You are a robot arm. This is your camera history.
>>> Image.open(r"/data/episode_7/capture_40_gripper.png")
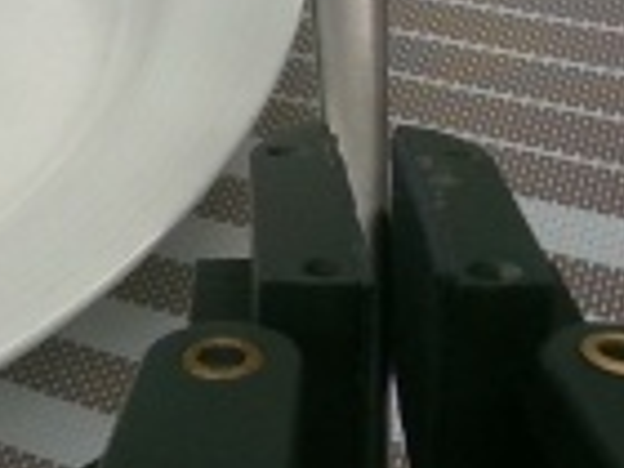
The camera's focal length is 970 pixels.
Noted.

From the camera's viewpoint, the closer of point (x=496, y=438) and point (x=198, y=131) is point (x=496, y=438).
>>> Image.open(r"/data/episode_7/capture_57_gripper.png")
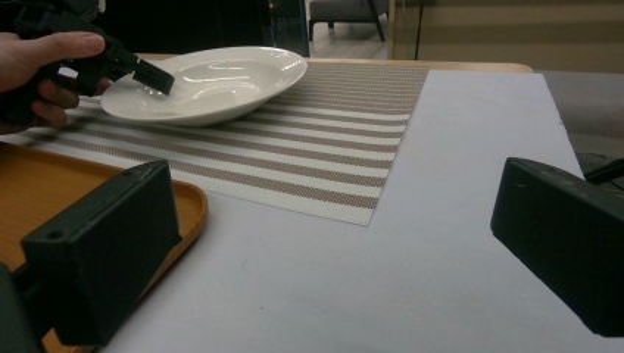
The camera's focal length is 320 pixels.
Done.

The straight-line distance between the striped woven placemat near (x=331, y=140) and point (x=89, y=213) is 0.23 meters.
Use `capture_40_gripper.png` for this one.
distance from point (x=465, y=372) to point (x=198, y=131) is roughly 0.10 meters
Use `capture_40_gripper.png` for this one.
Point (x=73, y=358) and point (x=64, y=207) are 0.03 meters apart.
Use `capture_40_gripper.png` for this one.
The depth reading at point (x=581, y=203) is 0.19 meters.
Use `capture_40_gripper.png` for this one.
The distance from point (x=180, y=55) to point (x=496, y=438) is 0.13 meters.
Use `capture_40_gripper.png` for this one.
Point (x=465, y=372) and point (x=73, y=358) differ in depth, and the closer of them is point (x=465, y=372).
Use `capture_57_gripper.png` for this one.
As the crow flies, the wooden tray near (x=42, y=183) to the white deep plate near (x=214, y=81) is 0.22 meters.
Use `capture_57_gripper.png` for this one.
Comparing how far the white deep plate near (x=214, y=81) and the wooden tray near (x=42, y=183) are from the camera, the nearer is the wooden tray.
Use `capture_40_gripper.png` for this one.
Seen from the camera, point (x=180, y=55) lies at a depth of 0.19 meters.
